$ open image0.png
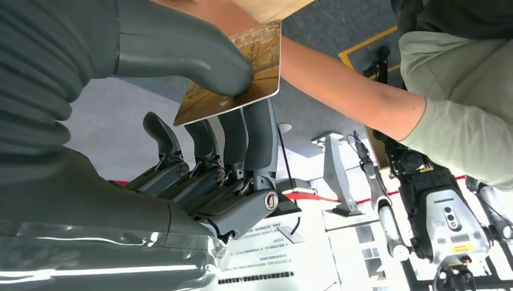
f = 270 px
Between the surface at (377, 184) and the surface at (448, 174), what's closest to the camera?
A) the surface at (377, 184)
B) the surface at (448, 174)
B
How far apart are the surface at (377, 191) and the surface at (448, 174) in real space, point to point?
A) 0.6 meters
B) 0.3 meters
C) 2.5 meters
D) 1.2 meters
B
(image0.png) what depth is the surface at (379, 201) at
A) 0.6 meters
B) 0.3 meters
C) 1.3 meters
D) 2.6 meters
C
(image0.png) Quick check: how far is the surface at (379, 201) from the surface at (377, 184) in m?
0.1 meters
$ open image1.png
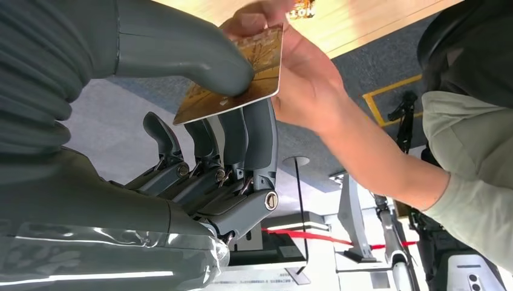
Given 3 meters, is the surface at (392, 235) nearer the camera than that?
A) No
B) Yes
B
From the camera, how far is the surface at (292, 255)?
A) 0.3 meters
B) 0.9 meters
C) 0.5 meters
B
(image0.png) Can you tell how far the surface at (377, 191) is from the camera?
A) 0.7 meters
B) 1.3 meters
B
